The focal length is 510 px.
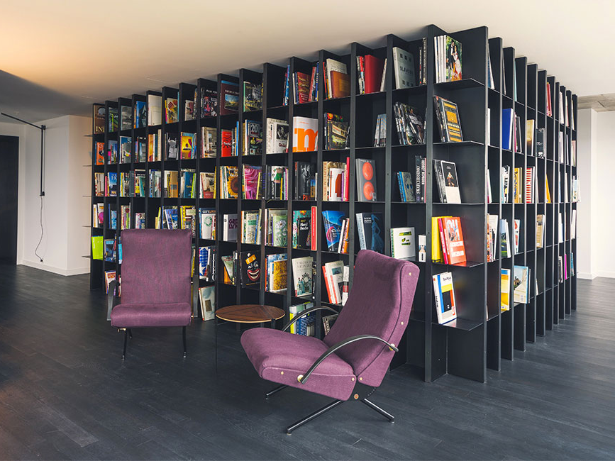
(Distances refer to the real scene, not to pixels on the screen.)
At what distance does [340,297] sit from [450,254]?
41.5 inches

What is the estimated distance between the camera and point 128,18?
3.75m

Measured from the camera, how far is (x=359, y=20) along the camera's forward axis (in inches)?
148

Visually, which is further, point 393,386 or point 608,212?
point 608,212

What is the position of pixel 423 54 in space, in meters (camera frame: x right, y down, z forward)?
(0.88, -1.34, 3.94)

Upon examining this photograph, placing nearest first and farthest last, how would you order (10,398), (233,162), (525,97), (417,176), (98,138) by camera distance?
1. (10,398)
2. (417,176)
3. (525,97)
4. (233,162)
5. (98,138)

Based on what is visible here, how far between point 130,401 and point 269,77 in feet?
10.7

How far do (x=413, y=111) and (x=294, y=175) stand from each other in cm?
122

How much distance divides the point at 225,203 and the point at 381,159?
6.50ft

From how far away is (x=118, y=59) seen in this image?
191 inches

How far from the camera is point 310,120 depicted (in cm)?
470

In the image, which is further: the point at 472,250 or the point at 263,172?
the point at 263,172

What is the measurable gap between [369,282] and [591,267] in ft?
23.6

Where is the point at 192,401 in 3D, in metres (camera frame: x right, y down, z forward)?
(-0.77, 1.13, 3.35)

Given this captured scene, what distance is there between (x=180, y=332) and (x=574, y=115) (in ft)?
17.2

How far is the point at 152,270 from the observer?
463 centimetres

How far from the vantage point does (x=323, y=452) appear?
2717mm

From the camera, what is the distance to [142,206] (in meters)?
6.77

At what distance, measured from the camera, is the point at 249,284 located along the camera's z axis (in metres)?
5.24

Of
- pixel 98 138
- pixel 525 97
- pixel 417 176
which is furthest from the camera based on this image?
pixel 98 138

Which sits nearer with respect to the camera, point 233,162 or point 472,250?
point 472,250

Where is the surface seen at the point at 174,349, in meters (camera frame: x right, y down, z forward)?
(-1.18, 1.06, 4.49)

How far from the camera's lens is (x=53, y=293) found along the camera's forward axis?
22.6 ft
